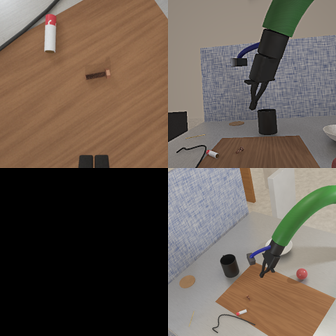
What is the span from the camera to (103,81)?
0.885 feet

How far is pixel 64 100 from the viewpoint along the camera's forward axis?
0.866 feet

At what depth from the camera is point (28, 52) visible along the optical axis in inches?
10.71

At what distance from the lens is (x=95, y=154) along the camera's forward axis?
0.255 m

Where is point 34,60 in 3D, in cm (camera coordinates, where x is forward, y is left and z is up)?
(27.1, 6.7, 3.2)

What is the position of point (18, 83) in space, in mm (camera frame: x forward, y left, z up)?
(265, 86, 1)

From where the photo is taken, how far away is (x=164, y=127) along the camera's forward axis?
263mm

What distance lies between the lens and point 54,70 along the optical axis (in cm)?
26.9

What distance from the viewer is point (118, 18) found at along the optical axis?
28.4cm

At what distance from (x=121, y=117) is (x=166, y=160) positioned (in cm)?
8.3

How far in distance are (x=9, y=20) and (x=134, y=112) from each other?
0.213 metres

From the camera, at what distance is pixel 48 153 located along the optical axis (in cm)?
25.4

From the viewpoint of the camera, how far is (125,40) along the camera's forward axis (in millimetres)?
279

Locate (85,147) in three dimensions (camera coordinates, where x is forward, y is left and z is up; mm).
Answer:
(256, -2, -82)
